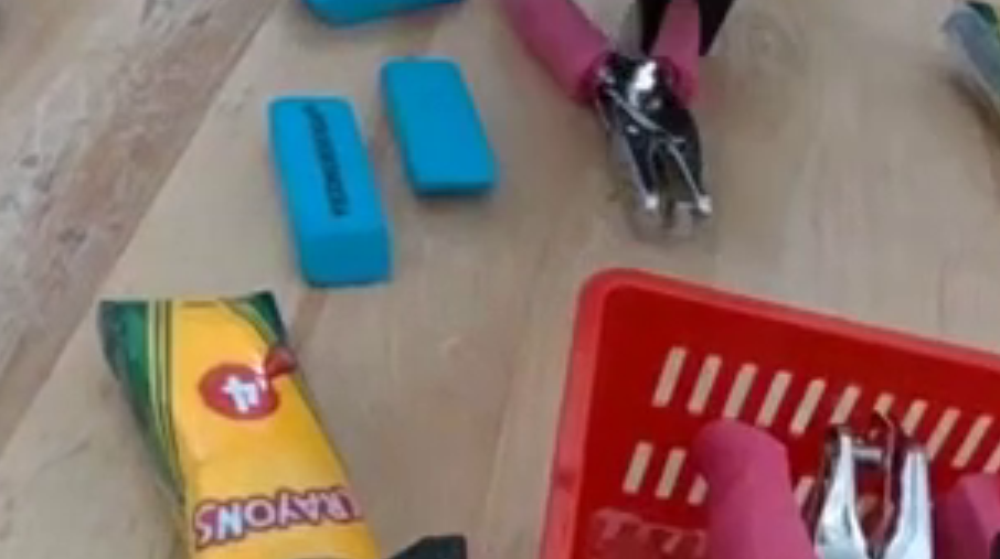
Operator: With the gripper at the image centre, which of its sides is more likely to bump the yellow packet seen at column 197, row 352, left or right?
Robot: left
Operator: To centre the red basket seen at column 690, row 355 in a zoomed-in view, which direction should the image itself be dragged, left or right?
Robot: left
Operator: Does the small blue rectangular block seen at column 312, row 133 fall inside the right half of the frame?
Robot: no
